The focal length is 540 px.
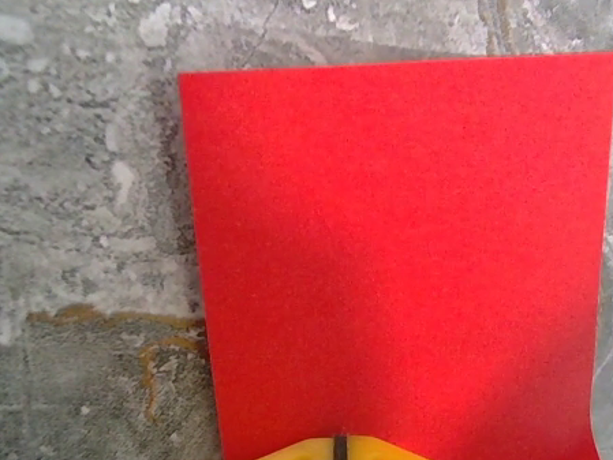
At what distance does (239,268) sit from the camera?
7.5 centimetres

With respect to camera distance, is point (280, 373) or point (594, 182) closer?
point (280, 373)

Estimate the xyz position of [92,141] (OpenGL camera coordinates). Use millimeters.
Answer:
(-25, 10, -65)

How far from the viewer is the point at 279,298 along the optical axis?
0.08 m

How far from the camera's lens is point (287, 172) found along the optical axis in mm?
76

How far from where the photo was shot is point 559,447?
0.12m

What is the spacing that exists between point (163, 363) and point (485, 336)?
6.1 cm

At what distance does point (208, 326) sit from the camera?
7.5cm

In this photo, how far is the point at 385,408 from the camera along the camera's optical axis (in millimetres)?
93

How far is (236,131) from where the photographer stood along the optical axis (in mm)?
72

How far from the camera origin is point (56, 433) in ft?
0.22

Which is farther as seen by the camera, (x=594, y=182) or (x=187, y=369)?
(x=594, y=182)

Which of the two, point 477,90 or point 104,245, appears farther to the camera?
point 477,90

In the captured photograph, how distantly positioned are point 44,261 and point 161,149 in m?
0.02

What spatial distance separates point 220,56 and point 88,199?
0.080 ft

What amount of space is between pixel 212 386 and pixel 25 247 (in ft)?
0.10

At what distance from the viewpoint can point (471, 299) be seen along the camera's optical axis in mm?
97

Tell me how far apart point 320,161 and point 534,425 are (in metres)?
0.08

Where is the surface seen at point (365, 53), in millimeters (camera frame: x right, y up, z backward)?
(9, 26, -81)

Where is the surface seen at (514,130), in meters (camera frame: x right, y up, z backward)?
(0.037, 0.018, -0.094)

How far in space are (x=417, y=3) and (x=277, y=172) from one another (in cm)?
3.5
